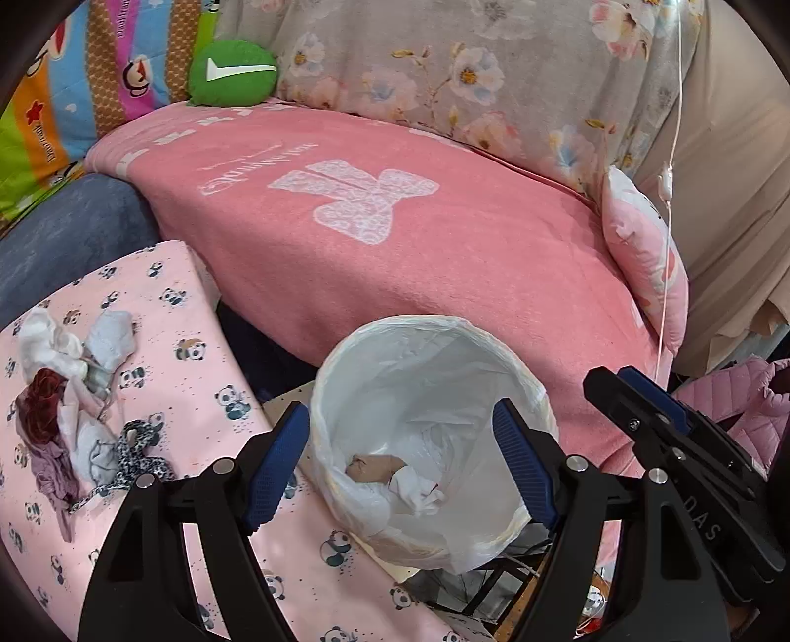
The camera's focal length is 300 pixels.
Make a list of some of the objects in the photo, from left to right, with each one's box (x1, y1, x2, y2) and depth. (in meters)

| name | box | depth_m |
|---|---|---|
| pink blanket | [86, 103, 657, 472] | 0.357 |
| white trash bin | [303, 316, 558, 573] | 0.428 |
| crumpled white tissue | [389, 465, 445, 516] | 0.367 |
| pink pillow | [601, 166, 688, 355] | 0.427 |

